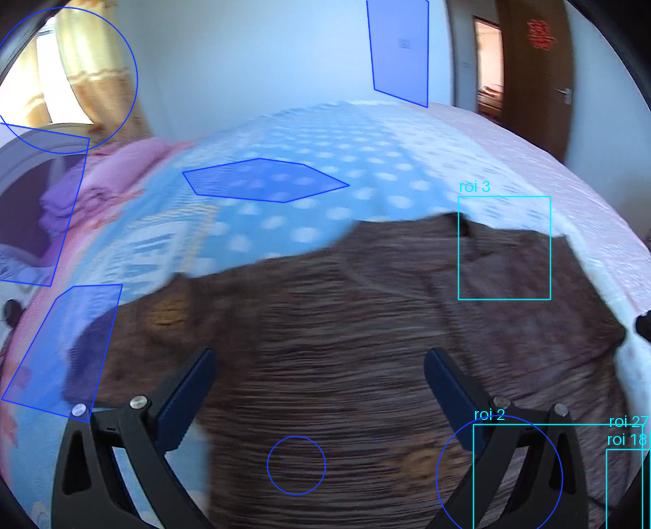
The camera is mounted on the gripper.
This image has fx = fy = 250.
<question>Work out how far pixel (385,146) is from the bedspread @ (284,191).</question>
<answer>Approx. 26.1 centimeters</answer>
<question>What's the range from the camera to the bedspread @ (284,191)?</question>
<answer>Approx. 38.6 centimeters</answer>
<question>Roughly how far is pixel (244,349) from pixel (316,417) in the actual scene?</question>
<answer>Approx. 8.3 centimeters</answer>
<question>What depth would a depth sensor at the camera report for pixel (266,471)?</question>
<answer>Approx. 13.0 centimeters</answer>
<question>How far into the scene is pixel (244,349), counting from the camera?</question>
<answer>Approx. 19.7 centimeters</answer>
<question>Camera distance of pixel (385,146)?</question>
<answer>Approx. 47.0 centimeters</answer>
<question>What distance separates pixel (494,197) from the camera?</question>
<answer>Approx. 30.2 centimeters</answer>
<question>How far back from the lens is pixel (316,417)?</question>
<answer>Approx. 15.5 centimeters</answer>
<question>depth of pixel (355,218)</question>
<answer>Approx. 30.9 centimeters</answer>
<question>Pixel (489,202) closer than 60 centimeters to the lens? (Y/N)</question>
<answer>Y</answer>
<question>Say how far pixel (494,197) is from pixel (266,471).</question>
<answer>Approx. 43.8 centimeters</answer>
